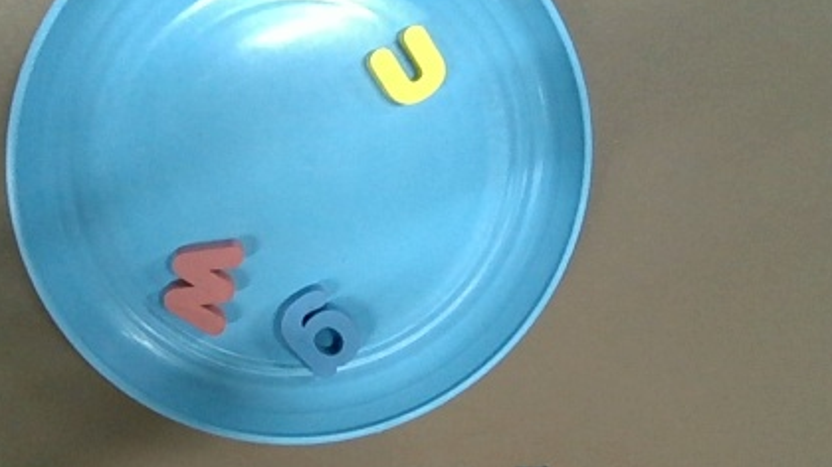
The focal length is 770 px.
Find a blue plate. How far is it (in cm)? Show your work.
Position in the image: (203, 101)
Endpoints: (8, 154), (591, 154)
Span in pixels = 591 − 8 = 583 px
Physical span ≈ 19.4 cm
Depth = focal length × physical span / span in pixels = 770 × 19.4 / 583 = 25.6 cm
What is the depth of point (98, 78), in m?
0.253
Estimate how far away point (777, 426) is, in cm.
34.8
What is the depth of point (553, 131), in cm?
27.6
